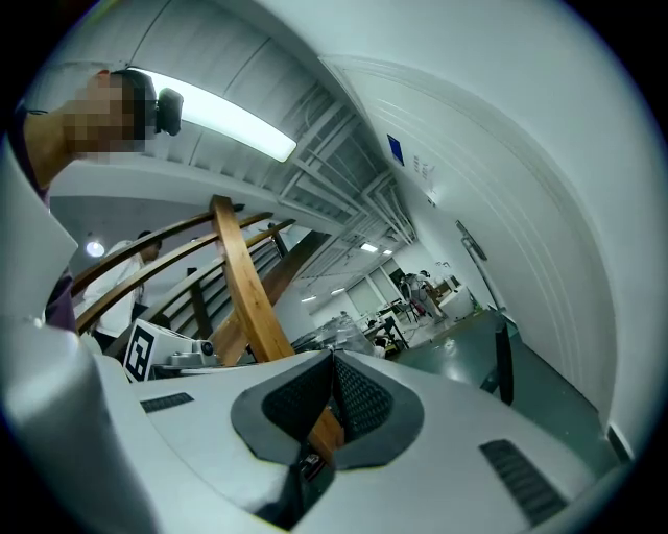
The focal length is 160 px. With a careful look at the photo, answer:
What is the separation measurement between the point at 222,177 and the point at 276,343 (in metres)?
1.457

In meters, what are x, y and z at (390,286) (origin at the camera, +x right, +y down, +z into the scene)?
(1.688, 0.498, 4.587)

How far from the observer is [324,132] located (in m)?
1.164

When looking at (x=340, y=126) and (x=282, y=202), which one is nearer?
(x=340, y=126)

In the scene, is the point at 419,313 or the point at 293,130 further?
the point at 419,313

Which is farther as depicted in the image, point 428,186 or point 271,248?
point 271,248

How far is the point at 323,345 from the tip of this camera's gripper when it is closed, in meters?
1.194

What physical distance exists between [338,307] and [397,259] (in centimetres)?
233.0

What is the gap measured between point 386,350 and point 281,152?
123.09 inches

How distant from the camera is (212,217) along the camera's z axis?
39.57 inches

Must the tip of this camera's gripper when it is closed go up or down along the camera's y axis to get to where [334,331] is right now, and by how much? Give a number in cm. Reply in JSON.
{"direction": "down", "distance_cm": 48.6}

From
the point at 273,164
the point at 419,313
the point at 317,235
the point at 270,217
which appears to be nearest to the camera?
the point at 273,164

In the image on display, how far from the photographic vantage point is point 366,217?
2.775 m

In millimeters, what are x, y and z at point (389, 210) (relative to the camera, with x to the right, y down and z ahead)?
(1034, -1126, 2774)

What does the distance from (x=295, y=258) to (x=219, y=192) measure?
3.111 feet

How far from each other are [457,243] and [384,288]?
334.7 centimetres

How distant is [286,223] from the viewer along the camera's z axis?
175.9cm

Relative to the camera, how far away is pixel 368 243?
3837mm

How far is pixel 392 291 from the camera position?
4547 millimetres

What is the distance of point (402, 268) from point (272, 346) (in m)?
4.469

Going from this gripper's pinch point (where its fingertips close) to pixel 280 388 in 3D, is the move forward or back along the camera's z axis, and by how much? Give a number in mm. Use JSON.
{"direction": "back", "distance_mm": 44}

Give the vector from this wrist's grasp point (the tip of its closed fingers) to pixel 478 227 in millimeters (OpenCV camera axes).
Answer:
(834, -295, 601)

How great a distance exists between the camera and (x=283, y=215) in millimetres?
1754

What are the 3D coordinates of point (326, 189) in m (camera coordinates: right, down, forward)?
(-0.106, -0.979, 1.788)

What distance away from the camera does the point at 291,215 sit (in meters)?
1.835

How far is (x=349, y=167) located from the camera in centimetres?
187.5

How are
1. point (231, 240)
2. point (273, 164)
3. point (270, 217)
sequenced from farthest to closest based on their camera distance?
1. point (270, 217)
2. point (273, 164)
3. point (231, 240)
